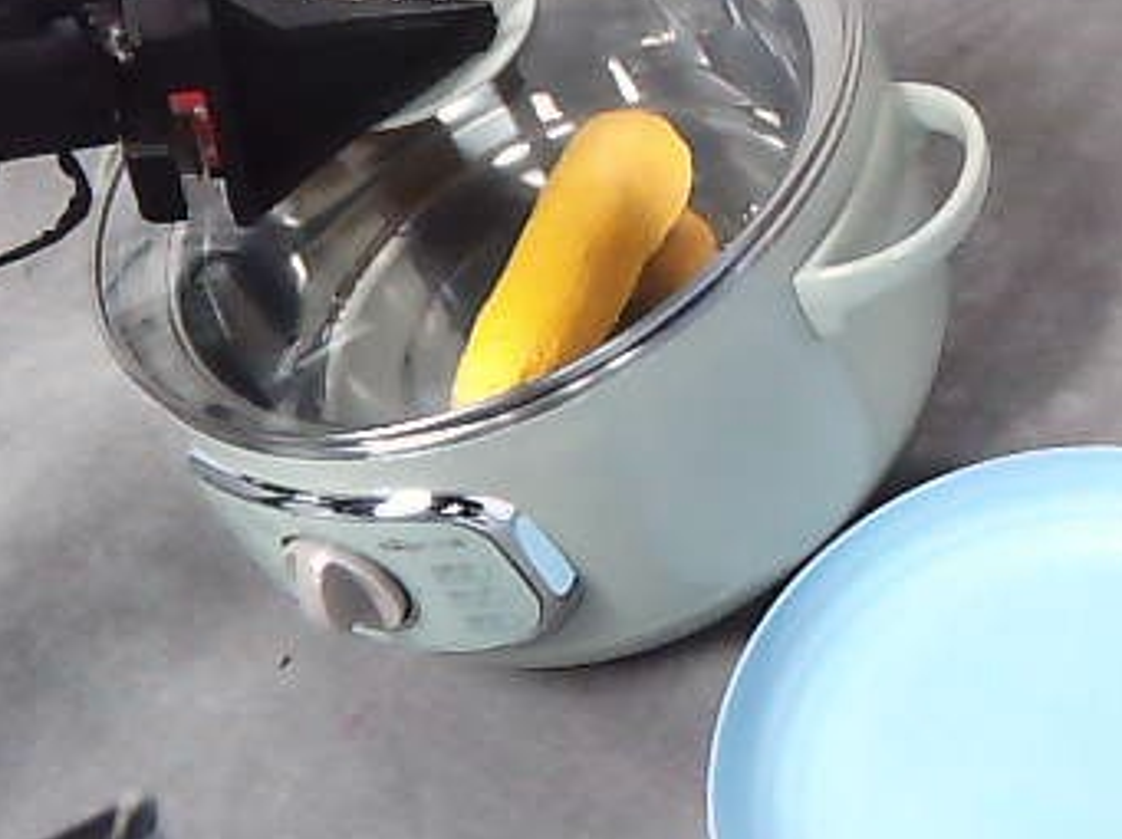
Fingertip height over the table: 27.1 cm
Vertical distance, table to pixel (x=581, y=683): 0.0 cm
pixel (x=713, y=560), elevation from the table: 5.2 cm
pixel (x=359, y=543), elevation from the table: 10.4 cm
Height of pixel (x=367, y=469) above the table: 12.6 cm
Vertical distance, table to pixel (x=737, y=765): 1.7 cm
